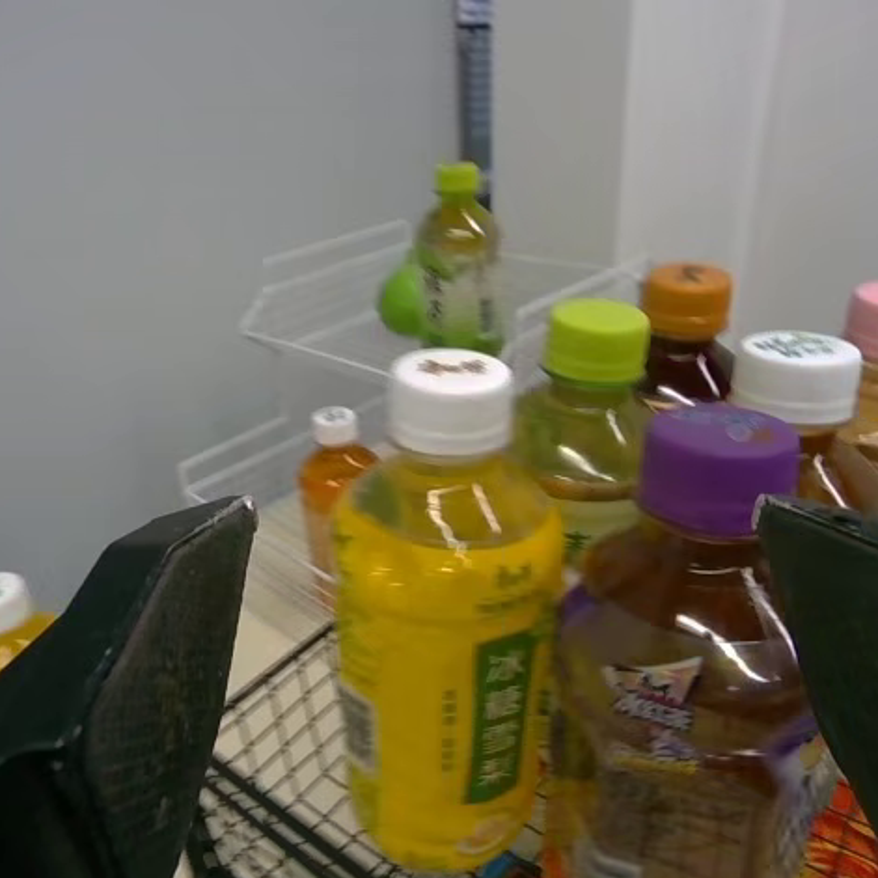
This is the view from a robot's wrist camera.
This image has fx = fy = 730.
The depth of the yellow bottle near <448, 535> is 17.2 cm.
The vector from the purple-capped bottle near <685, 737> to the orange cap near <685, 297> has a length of 15.0 cm.
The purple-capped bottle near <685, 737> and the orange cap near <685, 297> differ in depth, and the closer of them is the purple-capped bottle.
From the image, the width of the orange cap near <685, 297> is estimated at 3.0 cm.
